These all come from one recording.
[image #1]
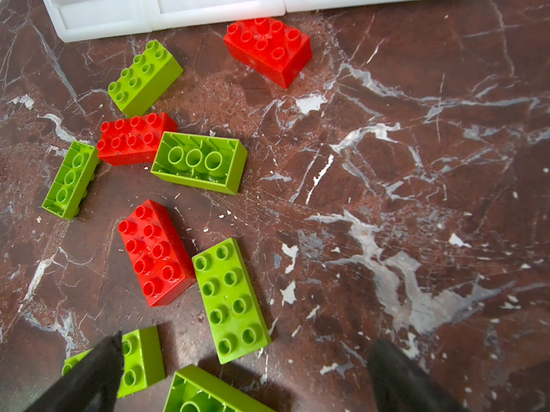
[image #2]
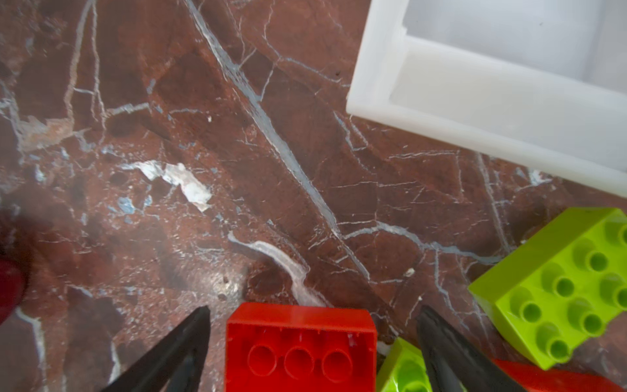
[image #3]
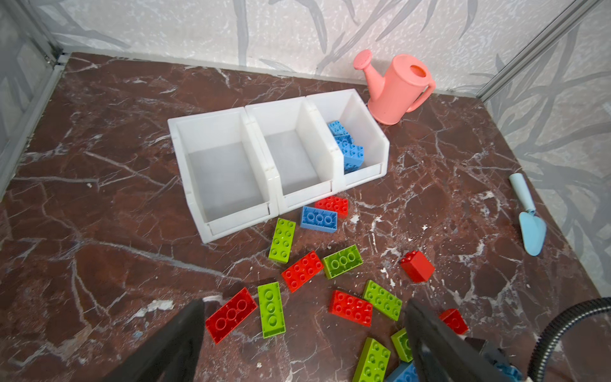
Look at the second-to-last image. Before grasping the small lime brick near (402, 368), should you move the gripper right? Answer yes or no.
Yes
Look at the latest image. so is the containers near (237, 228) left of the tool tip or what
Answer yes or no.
Yes
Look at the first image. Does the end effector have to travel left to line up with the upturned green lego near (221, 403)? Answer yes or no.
Yes
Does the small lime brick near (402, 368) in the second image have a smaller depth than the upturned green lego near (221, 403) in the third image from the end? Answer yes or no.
Yes
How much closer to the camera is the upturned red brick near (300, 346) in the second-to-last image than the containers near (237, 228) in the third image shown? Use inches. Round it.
9
